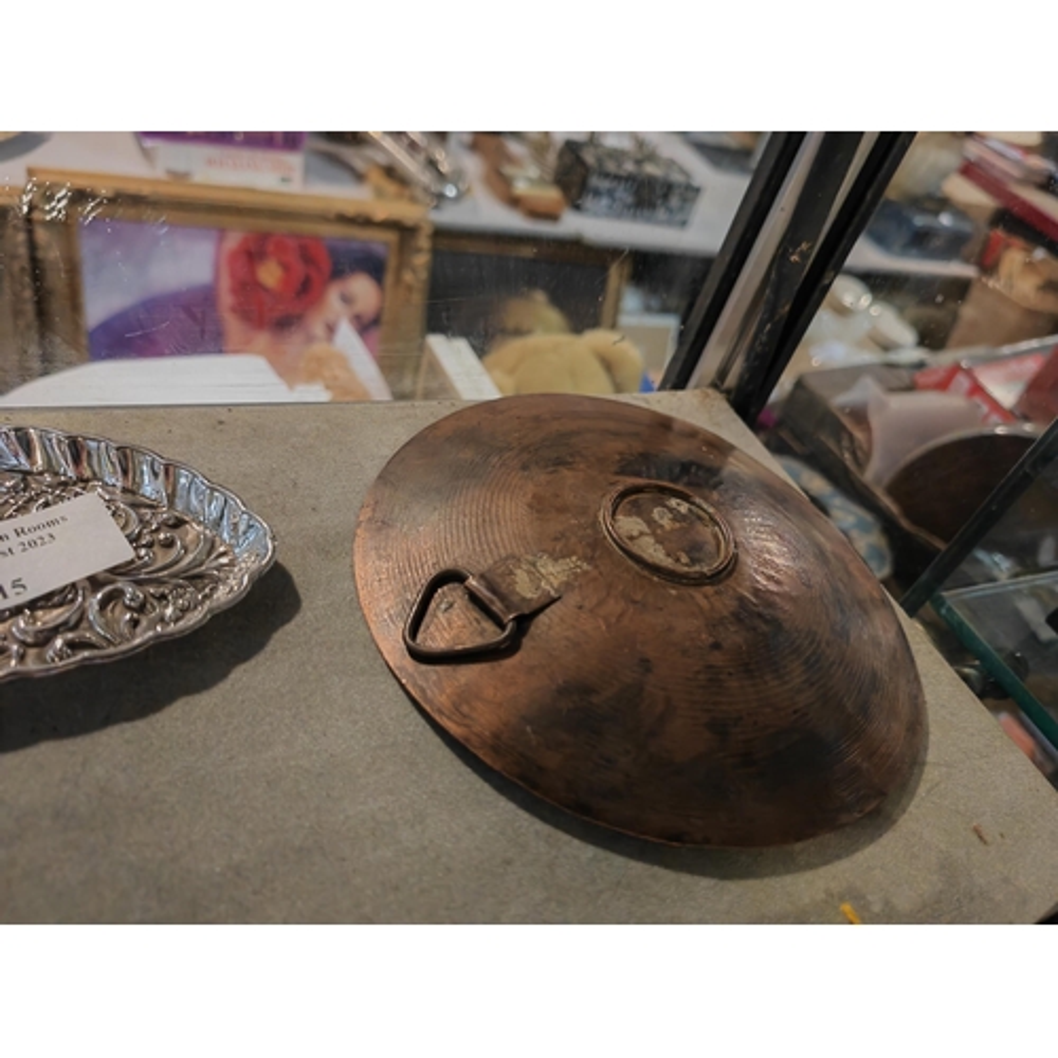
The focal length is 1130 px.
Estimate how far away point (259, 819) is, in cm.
69.9
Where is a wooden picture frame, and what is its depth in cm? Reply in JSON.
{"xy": [225, 221], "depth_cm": 108.1}
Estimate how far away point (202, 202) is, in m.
1.078
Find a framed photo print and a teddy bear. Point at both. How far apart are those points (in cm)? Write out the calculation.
Framed photo print: at (229, 278), depth ~ 105.5 cm
Teddy bear: at (566, 365), depth ~ 112.9 cm
Offset in the image plane ~ 32.3 cm
Depth offset = 112.9 - 105.5 = 7.4 cm
Total distance = sqrt(offset in the image plane**2 + depth offset**2) = sqrt(32.3**2 + 7.4**2) = 33.1 cm
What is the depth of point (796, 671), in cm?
75.8
